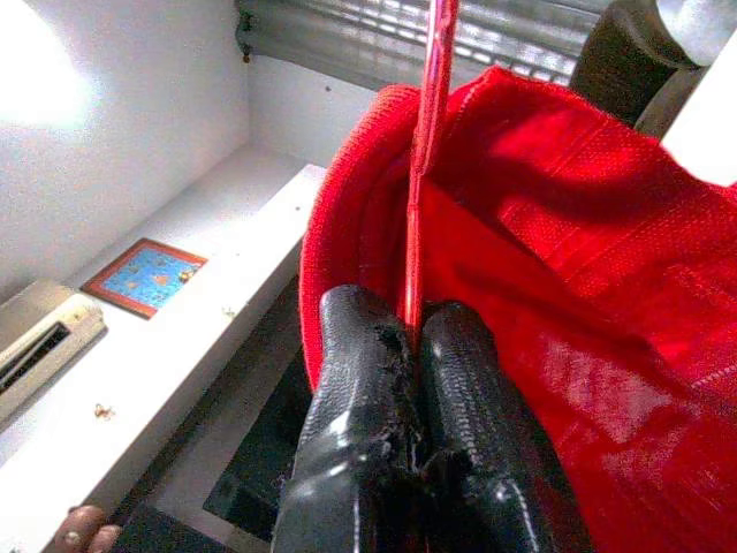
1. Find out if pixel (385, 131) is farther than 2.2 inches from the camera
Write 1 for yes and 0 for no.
1
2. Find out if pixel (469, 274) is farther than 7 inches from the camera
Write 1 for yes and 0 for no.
0
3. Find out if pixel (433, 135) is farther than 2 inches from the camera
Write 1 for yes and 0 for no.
1
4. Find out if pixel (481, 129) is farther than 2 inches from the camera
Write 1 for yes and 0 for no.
1
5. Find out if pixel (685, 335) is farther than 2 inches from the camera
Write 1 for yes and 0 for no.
1
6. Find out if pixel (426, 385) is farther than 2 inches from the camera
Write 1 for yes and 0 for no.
1
